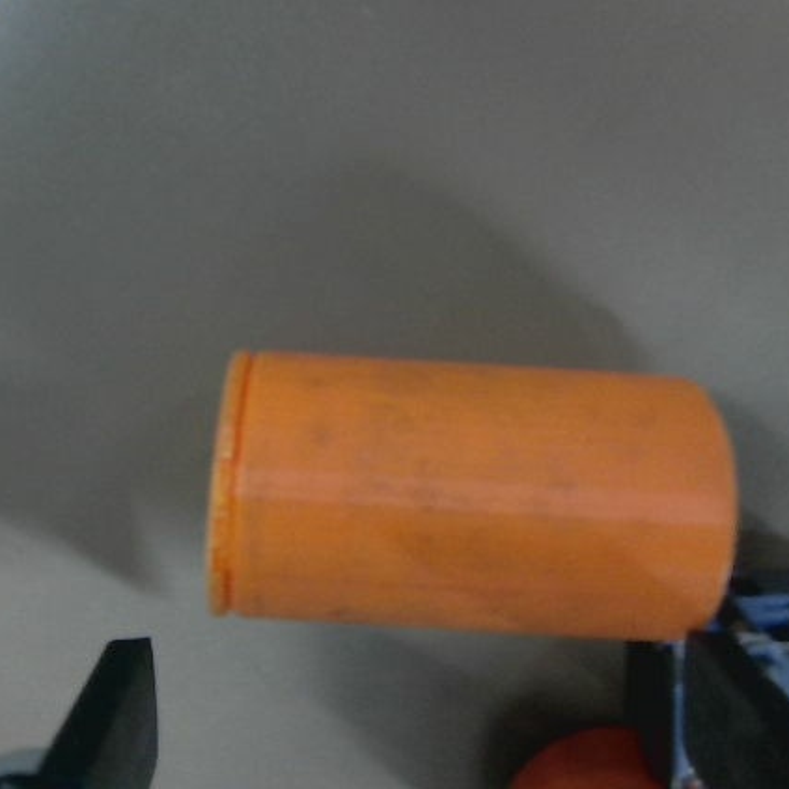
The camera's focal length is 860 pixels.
Which one, up or down in the camera frame, makes the tool point straight at the smooth orange plastic cylinder at pixel (390, 491)? Answer: up
By how much, and which way, is the smooth orange plastic cylinder at pixel (390, 491) off to the side of the gripper, in millimeters? Answer: 5 millimetres to the left
